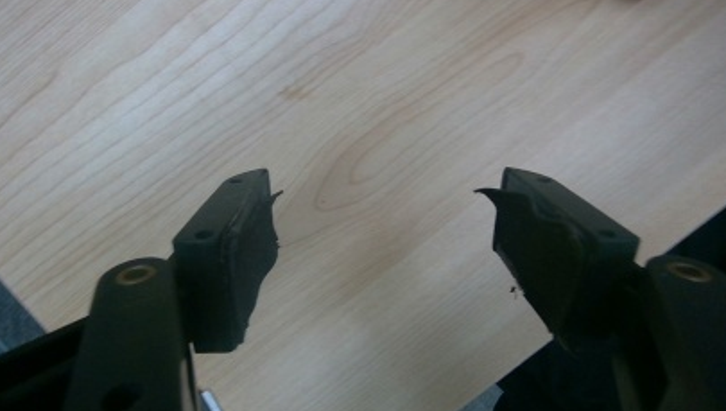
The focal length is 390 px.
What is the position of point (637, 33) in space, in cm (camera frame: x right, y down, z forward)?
(13.5, -8.5, 19.1)

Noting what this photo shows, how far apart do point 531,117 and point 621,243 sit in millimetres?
138

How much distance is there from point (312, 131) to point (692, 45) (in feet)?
0.63

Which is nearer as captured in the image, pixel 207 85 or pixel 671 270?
pixel 671 270

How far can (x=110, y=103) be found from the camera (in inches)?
7.42

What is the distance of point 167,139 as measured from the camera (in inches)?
7.48

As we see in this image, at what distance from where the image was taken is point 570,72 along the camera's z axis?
192 millimetres

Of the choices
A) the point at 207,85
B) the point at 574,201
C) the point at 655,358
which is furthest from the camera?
the point at 207,85

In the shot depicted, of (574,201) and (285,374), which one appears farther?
(285,374)

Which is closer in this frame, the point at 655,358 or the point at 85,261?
the point at 655,358

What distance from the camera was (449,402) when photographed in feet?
0.68

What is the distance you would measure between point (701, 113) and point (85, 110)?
307 millimetres

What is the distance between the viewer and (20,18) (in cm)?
18.4

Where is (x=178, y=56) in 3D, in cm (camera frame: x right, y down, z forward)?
(-8.9, -7.2, 18.6)

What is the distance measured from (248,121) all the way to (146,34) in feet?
0.21

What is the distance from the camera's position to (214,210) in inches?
3.35

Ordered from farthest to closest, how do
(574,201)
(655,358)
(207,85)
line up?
(207,85), (574,201), (655,358)

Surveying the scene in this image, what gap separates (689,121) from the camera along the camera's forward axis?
19.6cm

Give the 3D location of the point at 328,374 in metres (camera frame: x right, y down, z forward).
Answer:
(-0.018, 0.089, 0.204)

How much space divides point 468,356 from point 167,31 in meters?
0.22

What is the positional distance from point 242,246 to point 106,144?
0.504 ft

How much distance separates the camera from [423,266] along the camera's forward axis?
0.654 feet

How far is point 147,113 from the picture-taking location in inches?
7.43
